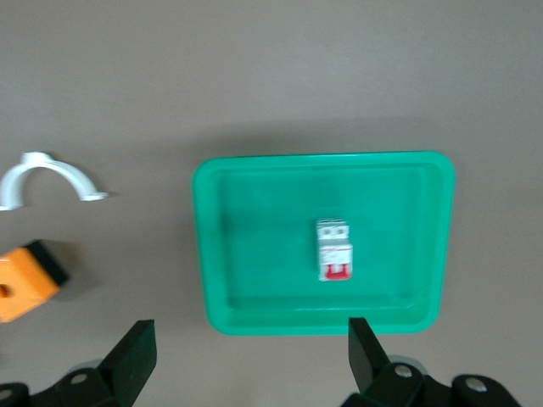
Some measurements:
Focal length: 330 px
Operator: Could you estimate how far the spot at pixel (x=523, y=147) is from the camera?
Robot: 16.6 in
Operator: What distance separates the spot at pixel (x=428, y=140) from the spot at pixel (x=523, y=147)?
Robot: 4.8 in
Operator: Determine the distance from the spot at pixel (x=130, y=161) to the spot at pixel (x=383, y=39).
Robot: 14.2 in
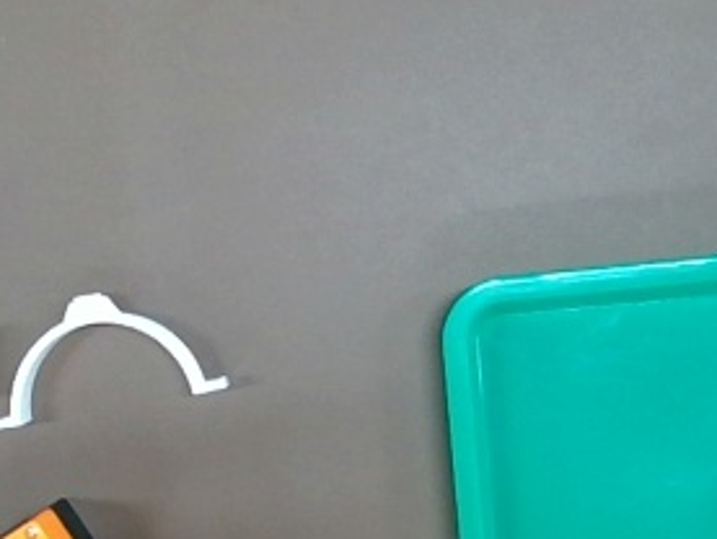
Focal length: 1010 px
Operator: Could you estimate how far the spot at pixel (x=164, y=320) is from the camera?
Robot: 24.6 in
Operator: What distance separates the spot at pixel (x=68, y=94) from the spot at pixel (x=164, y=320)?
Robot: 5.9 in
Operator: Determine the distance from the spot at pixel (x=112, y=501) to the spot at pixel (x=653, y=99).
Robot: 16.4 in
